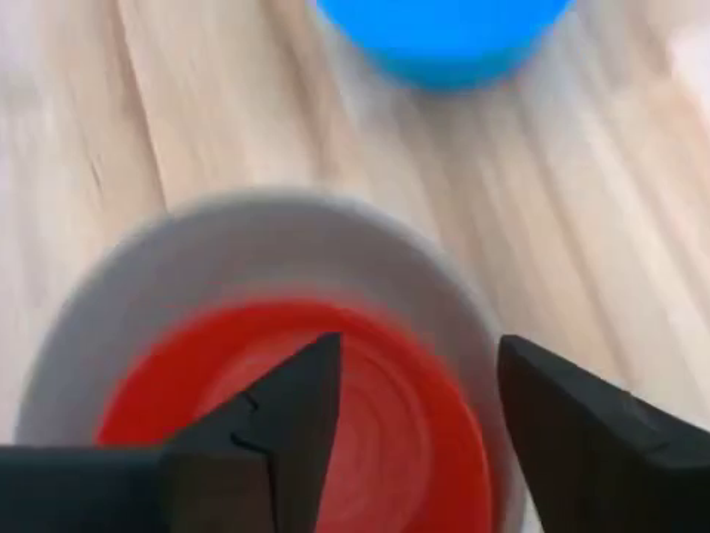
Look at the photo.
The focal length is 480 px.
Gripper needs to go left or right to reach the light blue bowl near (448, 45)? I'm going with right.
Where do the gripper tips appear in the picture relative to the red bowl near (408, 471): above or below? The gripper tips appear above the red bowl near (408, 471) in the picture.
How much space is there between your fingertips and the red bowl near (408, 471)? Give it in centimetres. My estimate: 9.0 cm.
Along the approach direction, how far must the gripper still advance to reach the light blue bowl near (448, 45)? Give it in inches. 4.6 in forward.
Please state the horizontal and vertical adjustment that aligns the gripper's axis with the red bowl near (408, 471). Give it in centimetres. You'd move 0.2 cm left and 7.8 cm down.
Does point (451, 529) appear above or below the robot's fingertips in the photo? Point (451, 529) appears below the robot's fingertips in the photo.
